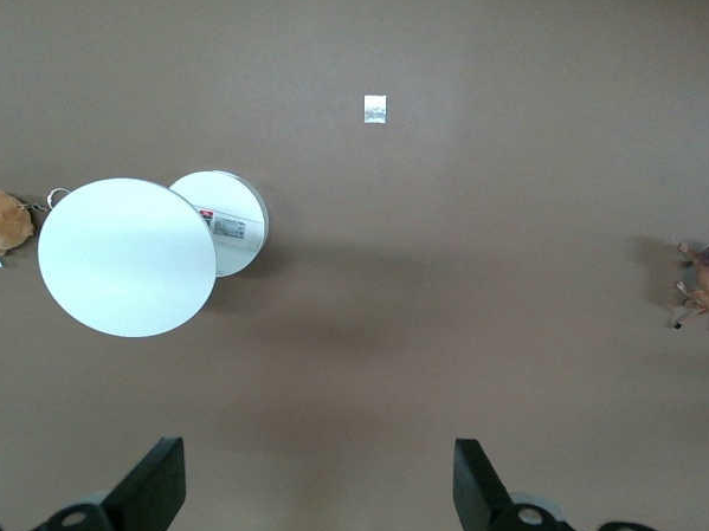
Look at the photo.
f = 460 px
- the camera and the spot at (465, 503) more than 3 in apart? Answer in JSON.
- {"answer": true}
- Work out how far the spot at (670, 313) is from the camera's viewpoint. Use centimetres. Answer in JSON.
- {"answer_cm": 59.2}
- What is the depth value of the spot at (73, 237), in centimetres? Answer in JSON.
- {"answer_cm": 31.0}
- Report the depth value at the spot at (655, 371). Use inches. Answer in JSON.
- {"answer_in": 24.0}
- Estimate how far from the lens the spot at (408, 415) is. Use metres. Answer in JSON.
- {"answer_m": 0.603}
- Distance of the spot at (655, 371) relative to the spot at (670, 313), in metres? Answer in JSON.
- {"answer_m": 0.082}
